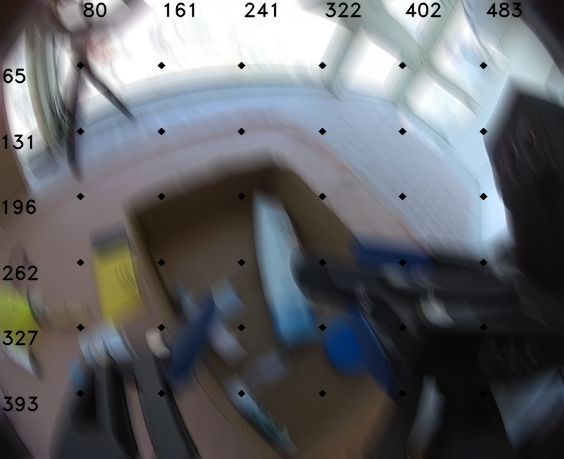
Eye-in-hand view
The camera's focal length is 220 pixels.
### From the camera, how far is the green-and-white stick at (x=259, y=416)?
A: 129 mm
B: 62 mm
A

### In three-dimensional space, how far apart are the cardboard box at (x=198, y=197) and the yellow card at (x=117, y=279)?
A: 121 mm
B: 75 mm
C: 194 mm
A

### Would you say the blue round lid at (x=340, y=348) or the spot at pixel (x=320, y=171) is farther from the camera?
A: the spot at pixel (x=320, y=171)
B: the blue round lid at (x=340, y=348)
A

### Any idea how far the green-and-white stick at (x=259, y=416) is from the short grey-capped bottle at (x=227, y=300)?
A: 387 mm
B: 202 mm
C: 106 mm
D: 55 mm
C

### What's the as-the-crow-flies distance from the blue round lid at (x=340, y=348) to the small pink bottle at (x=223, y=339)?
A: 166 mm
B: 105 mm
B

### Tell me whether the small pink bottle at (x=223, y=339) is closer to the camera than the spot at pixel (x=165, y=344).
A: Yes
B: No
B

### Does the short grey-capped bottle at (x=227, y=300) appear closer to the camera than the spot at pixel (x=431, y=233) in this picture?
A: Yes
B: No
A

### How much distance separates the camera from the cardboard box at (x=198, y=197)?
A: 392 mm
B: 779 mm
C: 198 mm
C

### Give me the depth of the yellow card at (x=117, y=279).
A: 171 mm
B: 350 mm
A

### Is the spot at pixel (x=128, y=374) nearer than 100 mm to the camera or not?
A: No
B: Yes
B

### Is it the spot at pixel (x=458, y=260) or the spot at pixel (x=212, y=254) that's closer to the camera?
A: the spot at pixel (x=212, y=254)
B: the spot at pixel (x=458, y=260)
B

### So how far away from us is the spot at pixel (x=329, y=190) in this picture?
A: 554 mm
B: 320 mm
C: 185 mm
B

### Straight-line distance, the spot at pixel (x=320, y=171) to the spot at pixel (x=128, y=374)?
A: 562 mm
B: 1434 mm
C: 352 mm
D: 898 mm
C

